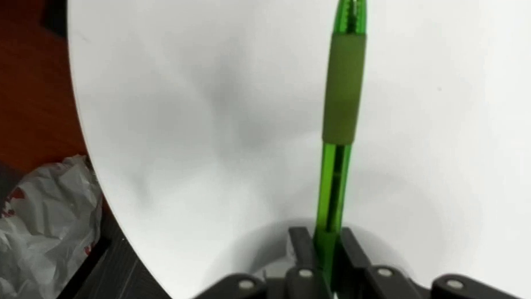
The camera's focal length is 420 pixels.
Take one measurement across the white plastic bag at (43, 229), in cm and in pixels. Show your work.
True size ≈ 24.3 cm
Edge pixels: (5, 201), (84, 260)
Size in the image = √((84 - 5)² + (260 - 201)²) = 99 px
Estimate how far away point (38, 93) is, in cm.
104.9
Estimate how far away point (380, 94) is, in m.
0.30
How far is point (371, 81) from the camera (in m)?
0.30
